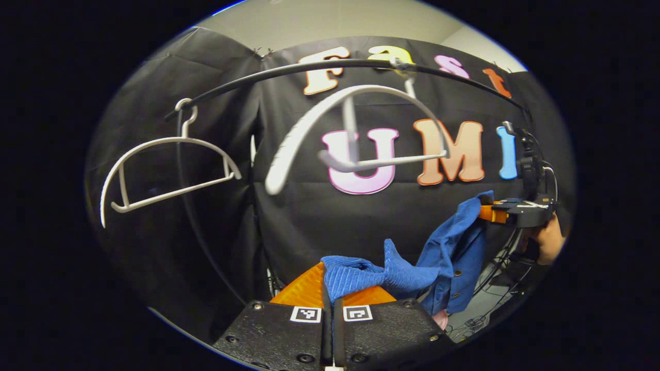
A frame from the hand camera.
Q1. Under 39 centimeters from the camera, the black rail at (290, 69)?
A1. Yes

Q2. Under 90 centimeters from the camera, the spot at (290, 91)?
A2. Yes

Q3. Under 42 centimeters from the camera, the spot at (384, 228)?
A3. No

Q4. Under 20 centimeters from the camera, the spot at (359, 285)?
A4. Yes

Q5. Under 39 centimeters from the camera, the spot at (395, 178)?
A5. No

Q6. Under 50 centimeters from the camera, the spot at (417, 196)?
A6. No

